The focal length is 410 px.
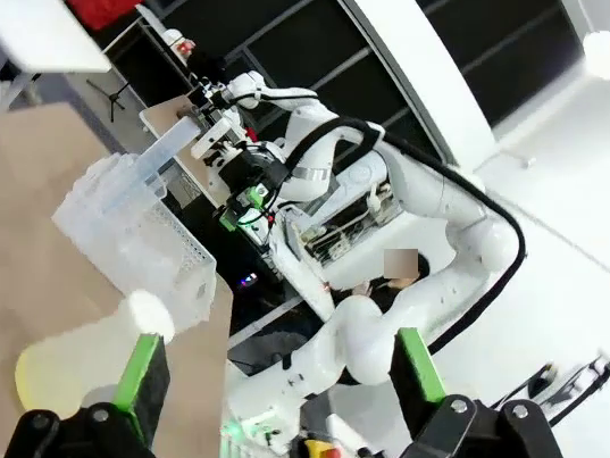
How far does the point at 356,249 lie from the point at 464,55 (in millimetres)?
2744

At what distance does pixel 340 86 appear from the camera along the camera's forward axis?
4557mm

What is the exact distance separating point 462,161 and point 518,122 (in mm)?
990

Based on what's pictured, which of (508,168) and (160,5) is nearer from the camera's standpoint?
(160,5)

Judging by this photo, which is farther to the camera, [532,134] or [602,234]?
[532,134]

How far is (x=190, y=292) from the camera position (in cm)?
72.2

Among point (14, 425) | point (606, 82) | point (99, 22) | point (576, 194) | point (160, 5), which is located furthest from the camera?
point (606, 82)

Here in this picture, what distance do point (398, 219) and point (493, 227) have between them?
425.2cm

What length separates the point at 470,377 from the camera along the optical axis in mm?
2714

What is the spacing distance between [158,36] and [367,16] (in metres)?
2.173

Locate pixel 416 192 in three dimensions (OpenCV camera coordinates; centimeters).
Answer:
(21.2, -6.9, 76.1)

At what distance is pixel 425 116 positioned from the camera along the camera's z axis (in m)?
4.653

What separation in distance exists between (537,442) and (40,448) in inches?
4.78

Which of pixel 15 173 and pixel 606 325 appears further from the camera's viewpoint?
pixel 606 325

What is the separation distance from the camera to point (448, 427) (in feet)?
0.298

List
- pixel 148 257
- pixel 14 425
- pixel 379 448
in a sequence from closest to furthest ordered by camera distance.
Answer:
pixel 14 425, pixel 148 257, pixel 379 448

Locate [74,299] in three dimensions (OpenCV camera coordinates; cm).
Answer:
(-30.0, 9.3, 47.2)

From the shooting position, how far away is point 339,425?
1.199 meters

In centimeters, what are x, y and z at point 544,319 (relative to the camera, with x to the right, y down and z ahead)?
(178.8, 67.1, 264.6)

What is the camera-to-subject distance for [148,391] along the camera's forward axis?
0.364 feet

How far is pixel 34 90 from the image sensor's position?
216.6 cm

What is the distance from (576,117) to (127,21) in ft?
17.303

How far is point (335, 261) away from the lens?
198.69 inches
